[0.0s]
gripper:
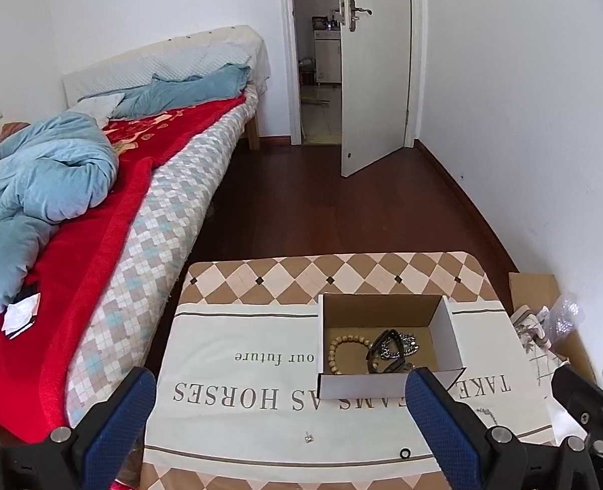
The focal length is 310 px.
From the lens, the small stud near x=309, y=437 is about 32 cm away.
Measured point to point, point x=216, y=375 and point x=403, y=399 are 26 cm apart.
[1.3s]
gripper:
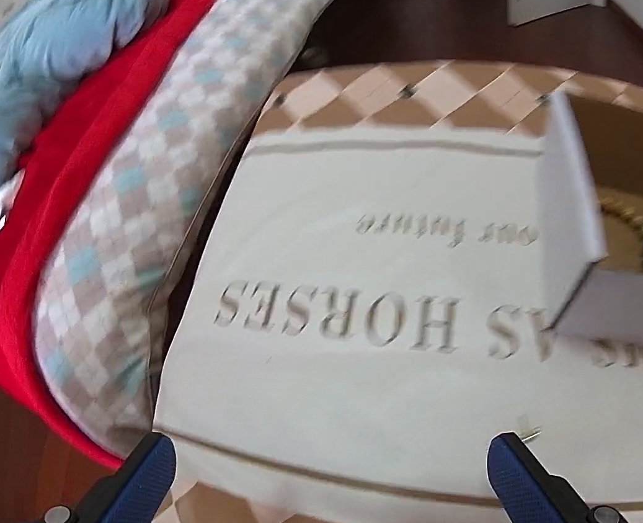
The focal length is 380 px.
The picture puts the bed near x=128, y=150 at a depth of 34 cm.
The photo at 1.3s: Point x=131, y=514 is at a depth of 7 cm.
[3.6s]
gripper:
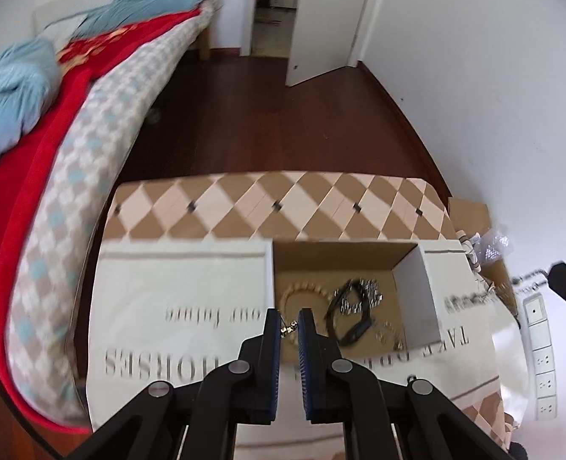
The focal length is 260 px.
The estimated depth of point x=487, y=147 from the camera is 75 cm.
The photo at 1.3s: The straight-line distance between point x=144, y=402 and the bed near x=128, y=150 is 24 cm.
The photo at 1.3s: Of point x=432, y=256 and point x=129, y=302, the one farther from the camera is point x=129, y=302.
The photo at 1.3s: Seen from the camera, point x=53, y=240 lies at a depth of 27 cm.
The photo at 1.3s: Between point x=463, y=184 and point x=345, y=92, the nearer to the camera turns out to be point x=463, y=184.
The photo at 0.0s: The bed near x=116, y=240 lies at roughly 56 cm from the camera.
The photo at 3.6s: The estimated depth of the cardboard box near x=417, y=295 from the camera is 27 cm.
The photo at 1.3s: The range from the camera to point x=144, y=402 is 27 cm.
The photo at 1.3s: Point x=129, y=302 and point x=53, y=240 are 9 cm apart.
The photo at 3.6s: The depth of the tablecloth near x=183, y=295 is 28 cm.
